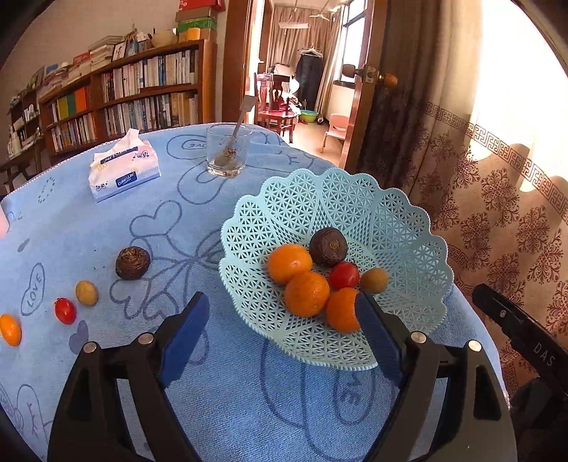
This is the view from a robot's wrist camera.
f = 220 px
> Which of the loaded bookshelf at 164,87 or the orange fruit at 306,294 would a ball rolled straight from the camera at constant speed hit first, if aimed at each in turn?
the orange fruit
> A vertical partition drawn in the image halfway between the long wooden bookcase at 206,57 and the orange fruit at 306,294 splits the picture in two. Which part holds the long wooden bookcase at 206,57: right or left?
left
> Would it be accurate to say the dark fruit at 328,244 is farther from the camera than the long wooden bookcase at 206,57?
no
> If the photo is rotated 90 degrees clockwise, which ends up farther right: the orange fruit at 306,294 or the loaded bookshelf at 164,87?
the loaded bookshelf
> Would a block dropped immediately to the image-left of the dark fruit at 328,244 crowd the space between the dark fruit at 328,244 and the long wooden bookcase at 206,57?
yes
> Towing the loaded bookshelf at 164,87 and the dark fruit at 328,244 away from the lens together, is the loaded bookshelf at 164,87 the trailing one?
no
